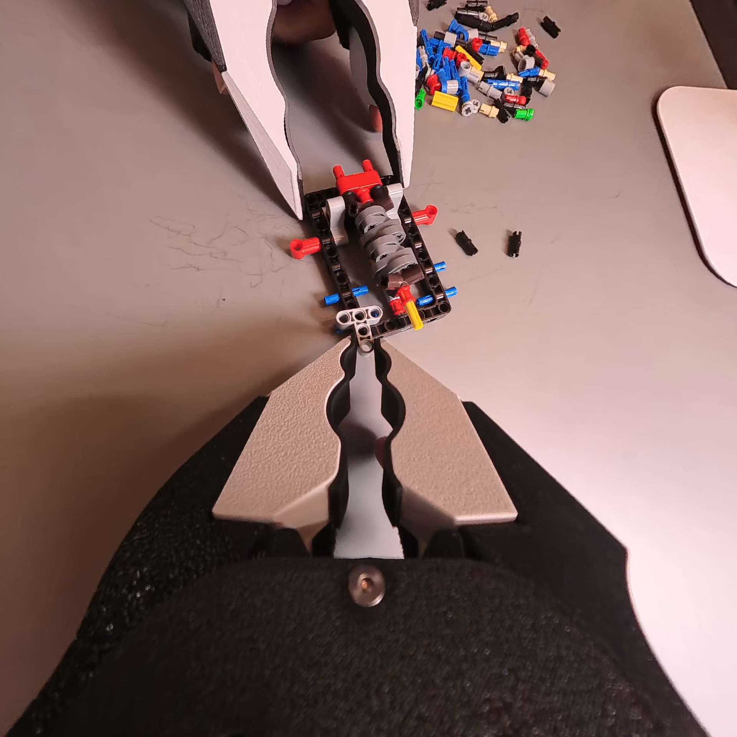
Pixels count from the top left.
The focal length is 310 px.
pixel (70, 634) → the light grey T-shaped beam seen at (359, 319) length: 0.179 m
pixel (649, 380) distance to camera: 0.186 m
closest between pixel (658, 676) and pixel (473, 272): pixel (658, 676)
distance pixel (649, 380) to pixel (473, 272): 0.124 m
the light grey T-shaped beam seen at (359, 319) depth from viewpoint: 0.156 m
d(pixel (667, 370), pixel (172, 184)): 0.311 m
pixel (284, 205) depth (from camera): 0.178 m
